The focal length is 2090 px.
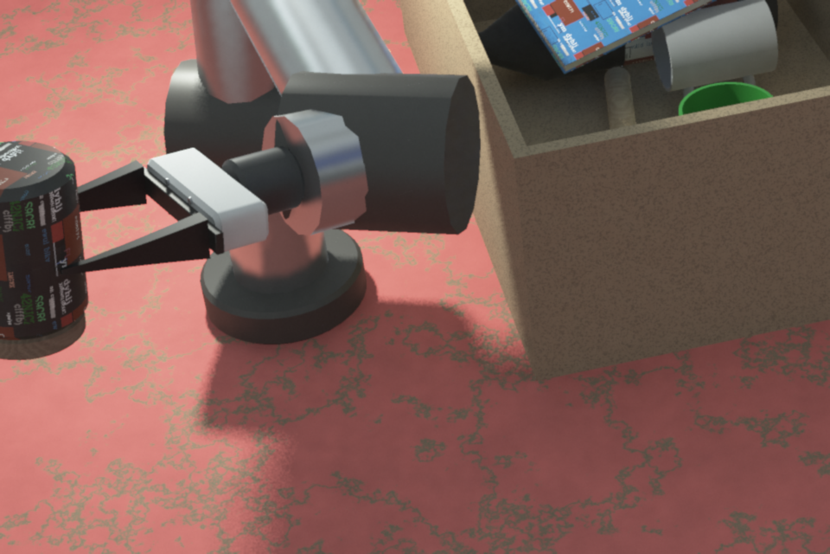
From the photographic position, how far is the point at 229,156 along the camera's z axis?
1700mm

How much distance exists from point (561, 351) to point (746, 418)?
0.16 metres

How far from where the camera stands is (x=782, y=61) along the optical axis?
2.06 meters

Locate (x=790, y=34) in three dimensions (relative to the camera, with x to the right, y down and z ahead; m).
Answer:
(0.378, -0.244, 2.103)

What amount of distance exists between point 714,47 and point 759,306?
0.34 m

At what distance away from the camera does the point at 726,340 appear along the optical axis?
5.679 ft

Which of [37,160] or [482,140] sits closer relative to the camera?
[37,160]

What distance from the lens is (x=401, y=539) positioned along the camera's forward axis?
158.6 cm

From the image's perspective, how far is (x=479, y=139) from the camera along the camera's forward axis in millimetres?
1487

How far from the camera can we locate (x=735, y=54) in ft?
6.42

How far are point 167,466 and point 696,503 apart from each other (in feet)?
1.40

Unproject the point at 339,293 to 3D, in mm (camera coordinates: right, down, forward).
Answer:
(-65, 14, 1790)

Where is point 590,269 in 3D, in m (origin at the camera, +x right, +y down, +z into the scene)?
(0.139, -0.006, 1.662)

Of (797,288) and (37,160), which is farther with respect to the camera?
(797,288)

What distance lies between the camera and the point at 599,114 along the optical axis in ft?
6.64

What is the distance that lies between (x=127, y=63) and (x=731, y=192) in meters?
0.81

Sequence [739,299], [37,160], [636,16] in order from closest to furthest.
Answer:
[37,160] < [739,299] < [636,16]

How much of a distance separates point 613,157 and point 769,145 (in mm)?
126

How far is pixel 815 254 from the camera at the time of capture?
1696 millimetres

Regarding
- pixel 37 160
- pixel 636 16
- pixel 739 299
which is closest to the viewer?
pixel 37 160

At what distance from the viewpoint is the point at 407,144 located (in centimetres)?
139.4

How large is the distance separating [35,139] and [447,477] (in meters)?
0.69
